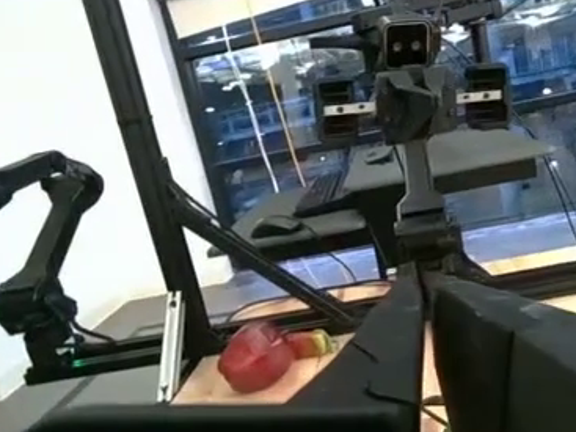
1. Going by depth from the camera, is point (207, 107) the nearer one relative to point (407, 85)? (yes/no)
no
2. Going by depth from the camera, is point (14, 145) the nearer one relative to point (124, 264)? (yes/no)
yes
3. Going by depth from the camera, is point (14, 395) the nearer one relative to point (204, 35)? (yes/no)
yes
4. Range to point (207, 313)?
0.85 meters or so.
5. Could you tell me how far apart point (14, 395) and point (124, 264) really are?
0.99 meters or so.
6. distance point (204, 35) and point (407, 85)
About 3.36 meters apart.
